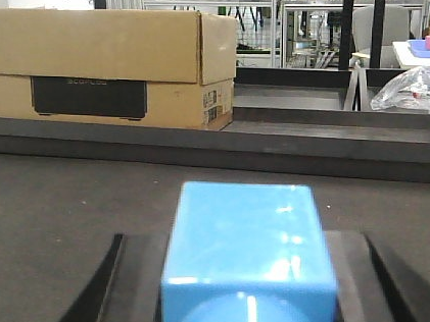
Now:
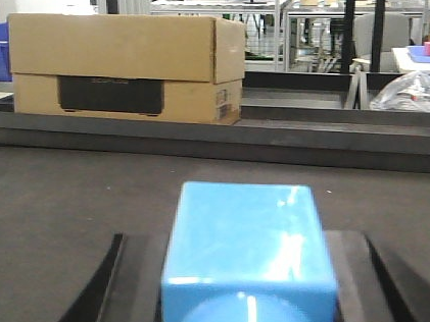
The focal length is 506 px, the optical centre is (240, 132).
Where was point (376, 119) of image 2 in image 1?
[377, 121]
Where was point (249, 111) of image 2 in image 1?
[242, 112]
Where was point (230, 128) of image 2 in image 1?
[219, 134]
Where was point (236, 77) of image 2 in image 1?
[226, 77]
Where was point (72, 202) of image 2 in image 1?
[42, 218]
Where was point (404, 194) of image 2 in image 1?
[410, 207]
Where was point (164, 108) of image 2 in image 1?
[148, 112]
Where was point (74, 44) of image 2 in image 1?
[48, 42]
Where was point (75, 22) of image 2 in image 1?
[49, 18]
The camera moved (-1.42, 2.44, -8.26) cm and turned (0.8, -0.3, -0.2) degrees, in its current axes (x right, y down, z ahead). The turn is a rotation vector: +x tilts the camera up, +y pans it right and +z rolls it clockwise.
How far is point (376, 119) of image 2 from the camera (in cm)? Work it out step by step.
Match in image 1: (377, 121)
Lens distortion: small
Corrected for the turn = (377, 121) rotated by (-0.8, 0.3, 0.2) degrees = (380, 129)
Disparity in y = 129 - 119 = 10 px
Pixels from centre = 129 - 132 = -3 px
Depth = (focal length * move down - pixels from centre * move ahead) / disparity = (506 * 2.44 - (-3) * (-8.26)) / 10 = (1234.64 - 24.78) / 10 = 1209.86 / 10 = 121.0 cm
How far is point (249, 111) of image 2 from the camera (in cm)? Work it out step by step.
Match in image 1: (242, 112)
Lens distortion: small
Corrected for the turn = (242, 112) rotated by (-0.8, 0.3, 0.2) degrees = (245, 119)
Disparity in y = 119 - 111 = 8 px, too small to triangulate
Depth ~ 126.1 cm
